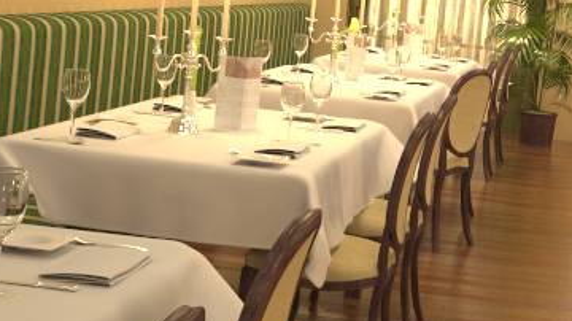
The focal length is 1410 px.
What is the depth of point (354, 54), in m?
8.107
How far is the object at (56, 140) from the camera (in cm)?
452.6
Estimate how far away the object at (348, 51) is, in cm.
794.2
